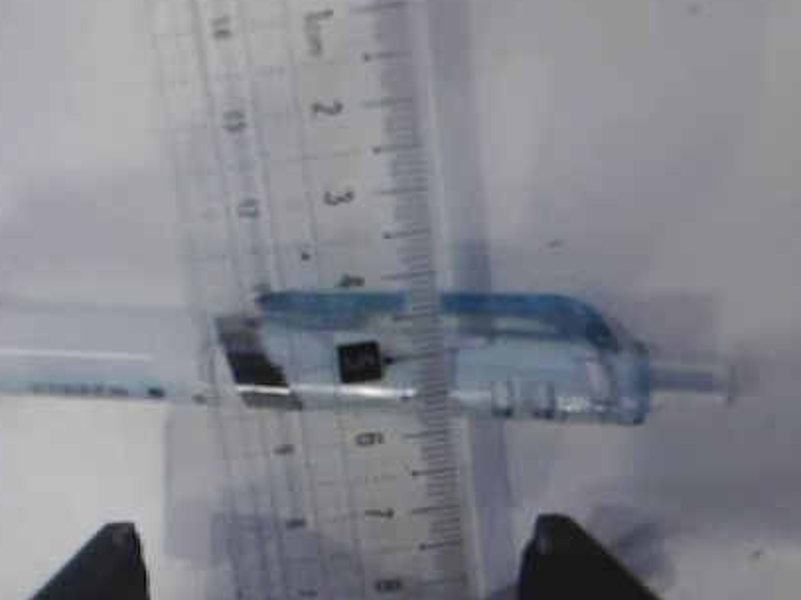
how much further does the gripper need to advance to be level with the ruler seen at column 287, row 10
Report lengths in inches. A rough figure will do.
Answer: 1
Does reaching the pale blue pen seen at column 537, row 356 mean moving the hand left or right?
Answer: right
